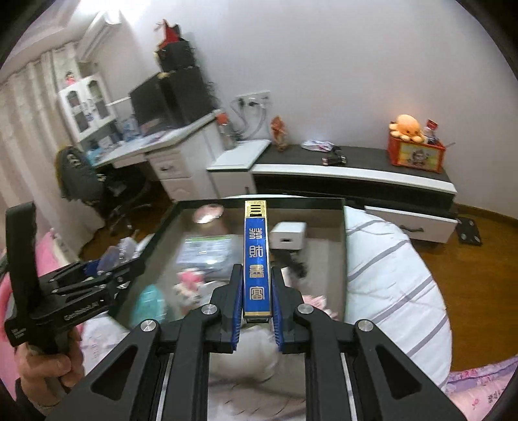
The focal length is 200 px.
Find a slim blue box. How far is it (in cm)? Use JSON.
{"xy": [255, 259], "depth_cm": 11.4}
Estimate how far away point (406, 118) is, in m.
0.687
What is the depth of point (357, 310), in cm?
18.6
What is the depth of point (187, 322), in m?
0.067
